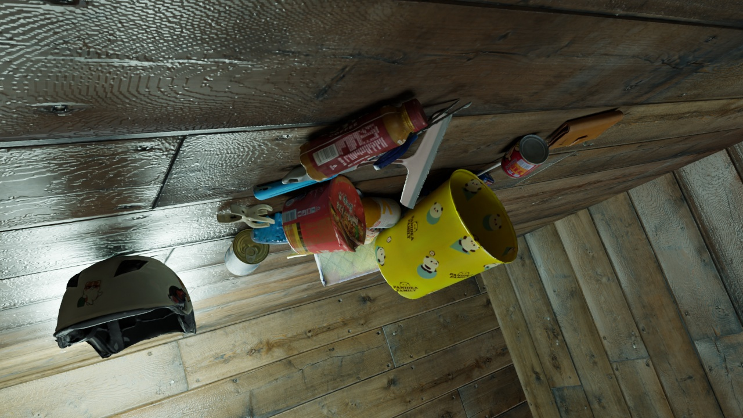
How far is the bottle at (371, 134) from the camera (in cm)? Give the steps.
Edge pixels: (302, 166), (423, 110)
Real size ≈ 17.9 cm
Apparent size = √((423 - 302)² + (166 - 110)²) = 133 px
Focal length ≈ 530 px
Depth = focal length · real size / apparent size = 530 · 17.9 / 133 = 71.3 cm
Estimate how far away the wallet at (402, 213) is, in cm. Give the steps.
Edge pixels: (388, 198), (421, 198)
Real size ≈ 8.2 cm
Apparent size = 421 - 388 = 33 px
Depth = focal length · real size / apparent size = 530 · 8.2 / 33 = 131.7 cm
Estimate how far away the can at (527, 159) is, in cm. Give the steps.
Edge pixels: (543, 139), (507, 175)
Real size ≈ 10.6 cm
Apparent size = √((543 - 507)² + (175 - 139)²) = 51 px
Depth = focal length · real size / apparent size = 530 · 10.6 / 51 = 110.2 cm
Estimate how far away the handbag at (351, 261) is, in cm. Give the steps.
Edge pixels: (313, 256), (376, 237)
Real size ≈ 16.8 cm
Apparent size = √((376 - 313)² + (256 - 237)²) = 66 px
Depth = focal length · real size / apparent size = 530 · 16.8 / 66 = 134.9 cm
